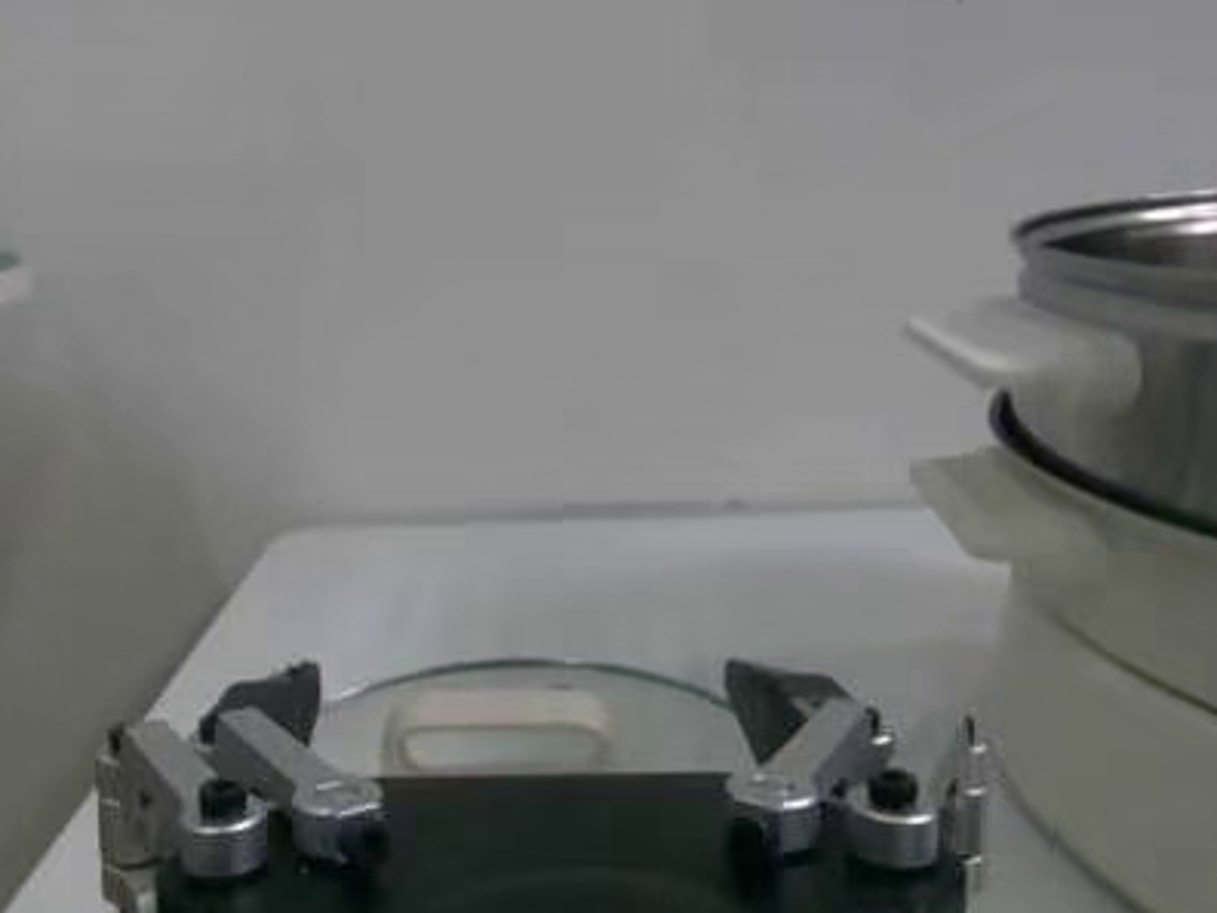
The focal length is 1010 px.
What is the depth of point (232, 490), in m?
0.742
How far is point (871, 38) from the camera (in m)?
0.611
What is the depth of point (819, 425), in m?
0.684
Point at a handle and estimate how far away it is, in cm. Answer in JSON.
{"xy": [1027, 351], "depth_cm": 31.6}
